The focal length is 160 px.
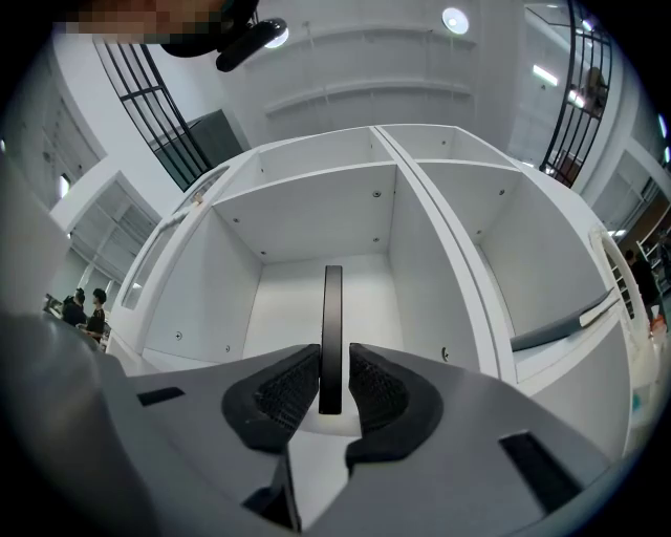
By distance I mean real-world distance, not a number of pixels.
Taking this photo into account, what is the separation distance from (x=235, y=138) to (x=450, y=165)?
3.832 m

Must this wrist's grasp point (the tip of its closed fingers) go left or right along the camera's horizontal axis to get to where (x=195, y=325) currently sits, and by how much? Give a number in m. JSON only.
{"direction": "left", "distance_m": 0.254}

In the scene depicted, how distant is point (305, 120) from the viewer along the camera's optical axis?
2398 mm

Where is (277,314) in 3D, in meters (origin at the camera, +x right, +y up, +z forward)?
(-0.148, -0.126, 0.386)

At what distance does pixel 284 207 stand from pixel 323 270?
197 millimetres

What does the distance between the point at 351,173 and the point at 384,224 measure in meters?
0.143

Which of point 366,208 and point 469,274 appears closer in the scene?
point 469,274

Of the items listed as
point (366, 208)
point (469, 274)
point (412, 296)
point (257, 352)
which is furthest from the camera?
point (257, 352)

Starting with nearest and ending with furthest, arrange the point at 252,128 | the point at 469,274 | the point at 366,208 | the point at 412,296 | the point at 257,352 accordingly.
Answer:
the point at 469,274 < the point at 412,296 < the point at 366,208 < the point at 257,352 < the point at 252,128

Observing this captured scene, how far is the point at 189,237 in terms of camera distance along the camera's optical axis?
0.237m

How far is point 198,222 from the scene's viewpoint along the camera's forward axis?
25.9 centimetres

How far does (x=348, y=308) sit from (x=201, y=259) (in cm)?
33.7

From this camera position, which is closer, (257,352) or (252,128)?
(257,352)

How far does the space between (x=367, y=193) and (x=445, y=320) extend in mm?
245

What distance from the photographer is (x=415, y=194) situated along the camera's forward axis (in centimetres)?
17.9

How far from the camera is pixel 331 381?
0.326 feet

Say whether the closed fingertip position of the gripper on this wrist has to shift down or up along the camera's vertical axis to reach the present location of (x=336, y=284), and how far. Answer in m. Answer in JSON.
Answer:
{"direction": "up", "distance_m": 0.037}

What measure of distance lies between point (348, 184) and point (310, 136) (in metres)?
0.340

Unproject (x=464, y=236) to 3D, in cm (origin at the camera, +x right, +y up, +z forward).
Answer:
(12.8, 2.9, 12.9)

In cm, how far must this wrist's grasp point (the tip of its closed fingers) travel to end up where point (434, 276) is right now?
13.1

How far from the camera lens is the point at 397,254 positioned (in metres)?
0.317

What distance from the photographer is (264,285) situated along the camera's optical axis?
1.438 feet

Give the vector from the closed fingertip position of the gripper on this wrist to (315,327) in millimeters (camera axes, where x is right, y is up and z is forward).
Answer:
(-39, -93, 248)

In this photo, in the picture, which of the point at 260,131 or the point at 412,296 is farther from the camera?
the point at 260,131

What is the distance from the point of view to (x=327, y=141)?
17.46 inches

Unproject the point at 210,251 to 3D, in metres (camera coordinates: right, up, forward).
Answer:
(-0.266, 0.030, 0.287)

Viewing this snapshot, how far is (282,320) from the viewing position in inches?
14.76
